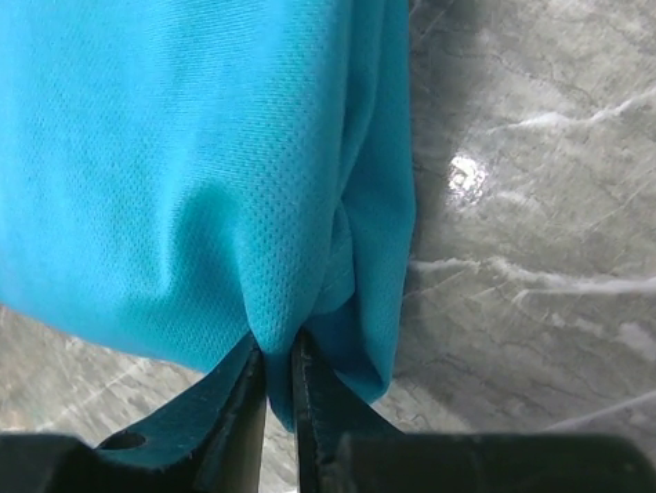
Need depth of the spot at pixel x=564, y=111 from the camera. Answer in mm. Around 111 mm
How far from the camera would you say the teal cloth at x=151, y=126 is in mm? Around 143 mm
Camera distance of the spot at pixel x=500, y=29 in mm? Around 114 mm
If I'm looking through this camera, how far away is the spot at pixel x=641, y=188 in mm? Around 107 mm
Check which of the spot at pixel x=307, y=79 and the spot at pixel x=97, y=61 is farther from the camera. The spot at pixel x=97, y=61
Camera-wise, the spot at pixel x=600, y=159 or the spot at pixel x=467, y=383, which is closer? The spot at pixel x=600, y=159
